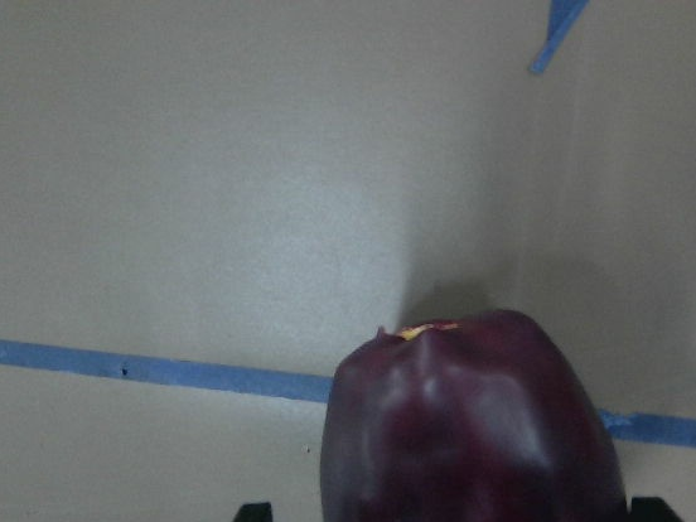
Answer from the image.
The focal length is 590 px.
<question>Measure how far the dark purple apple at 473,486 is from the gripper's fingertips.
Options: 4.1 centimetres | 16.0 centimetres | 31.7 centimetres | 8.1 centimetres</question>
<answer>4.1 centimetres</answer>
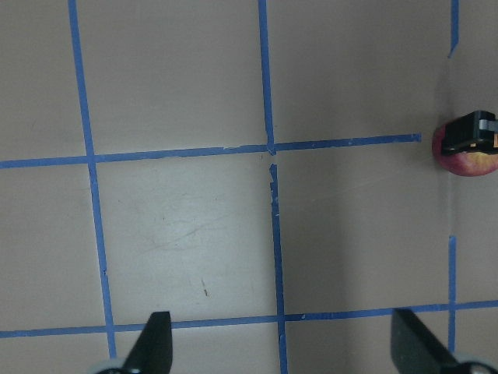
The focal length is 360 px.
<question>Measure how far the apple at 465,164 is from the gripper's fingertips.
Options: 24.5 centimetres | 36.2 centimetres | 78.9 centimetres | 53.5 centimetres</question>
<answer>36.2 centimetres</answer>
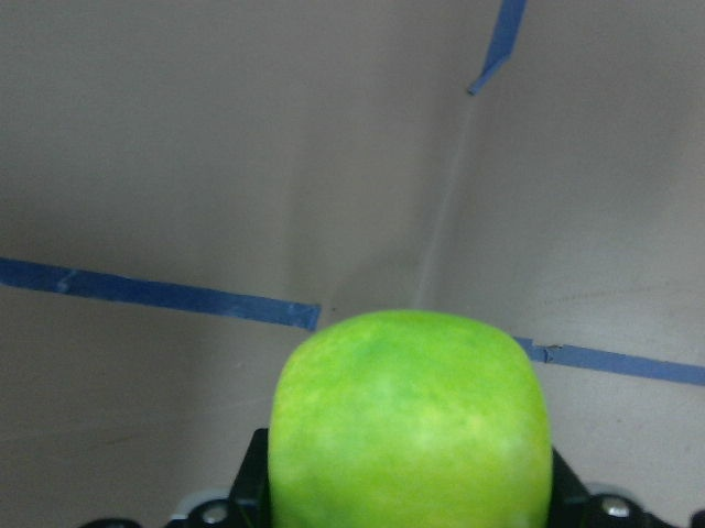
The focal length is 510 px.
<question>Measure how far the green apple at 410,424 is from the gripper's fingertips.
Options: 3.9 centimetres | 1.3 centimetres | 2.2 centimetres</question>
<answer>3.9 centimetres</answer>
